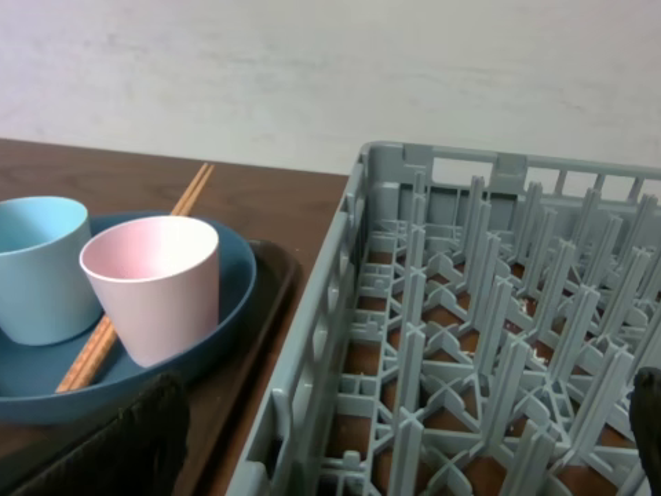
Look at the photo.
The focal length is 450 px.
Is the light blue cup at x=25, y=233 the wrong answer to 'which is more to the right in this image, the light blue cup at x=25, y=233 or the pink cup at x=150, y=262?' yes
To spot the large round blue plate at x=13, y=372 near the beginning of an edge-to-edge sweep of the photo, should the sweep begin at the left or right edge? left
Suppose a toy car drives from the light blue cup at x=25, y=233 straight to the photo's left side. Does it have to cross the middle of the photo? no
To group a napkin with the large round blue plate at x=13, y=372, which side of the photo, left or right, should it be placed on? left
